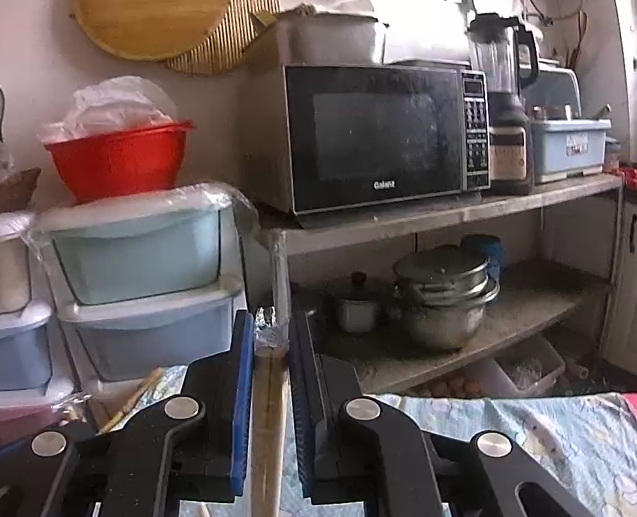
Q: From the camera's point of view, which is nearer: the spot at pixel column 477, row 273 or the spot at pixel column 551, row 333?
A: The spot at pixel column 477, row 273.
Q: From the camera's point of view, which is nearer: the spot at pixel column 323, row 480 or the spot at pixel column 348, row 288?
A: The spot at pixel column 323, row 480.
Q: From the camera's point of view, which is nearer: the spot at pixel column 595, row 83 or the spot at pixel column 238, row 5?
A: The spot at pixel column 238, row 5.
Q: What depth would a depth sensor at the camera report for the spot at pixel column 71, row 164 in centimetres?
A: 63.5 cm.
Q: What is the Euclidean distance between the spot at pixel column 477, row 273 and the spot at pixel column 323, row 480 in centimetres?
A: 93.0 cm.
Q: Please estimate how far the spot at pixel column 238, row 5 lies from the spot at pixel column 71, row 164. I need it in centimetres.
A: 57.2 cm.
